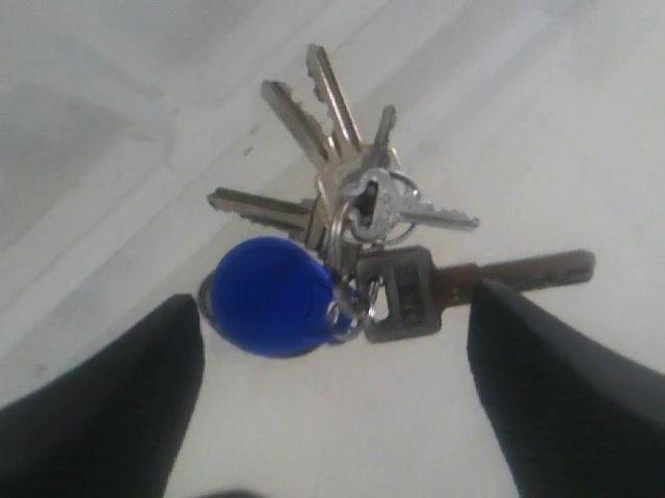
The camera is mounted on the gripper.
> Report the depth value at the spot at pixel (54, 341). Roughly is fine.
25 cm
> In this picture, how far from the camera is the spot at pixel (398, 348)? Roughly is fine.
22 cm
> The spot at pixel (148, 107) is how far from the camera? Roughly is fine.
25 cm
